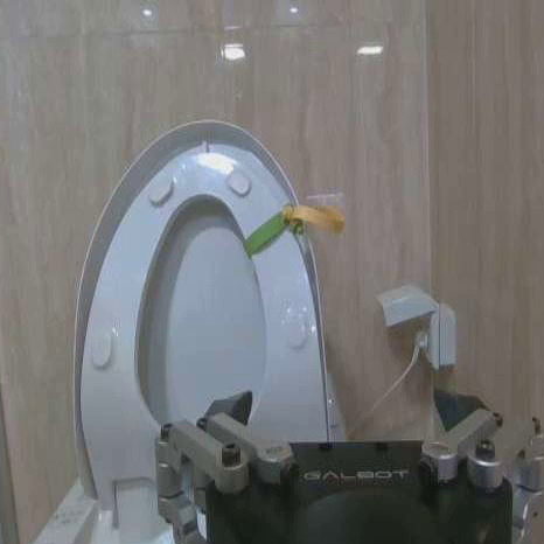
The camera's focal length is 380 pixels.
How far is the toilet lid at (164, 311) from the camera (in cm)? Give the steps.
Physical size ≈ 36.5 cm
Endpoints: (76, 326), (316, 288)
Size in pixels = sqrt((316 - 76)^2 + (326 - 288)^2) = 243 px
Depth = focal length * physical size / size in pixels = 380 * 36.5 / 243 = 57.1 cm
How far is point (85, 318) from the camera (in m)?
0.574
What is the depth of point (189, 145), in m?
0.648
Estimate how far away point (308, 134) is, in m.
0.899
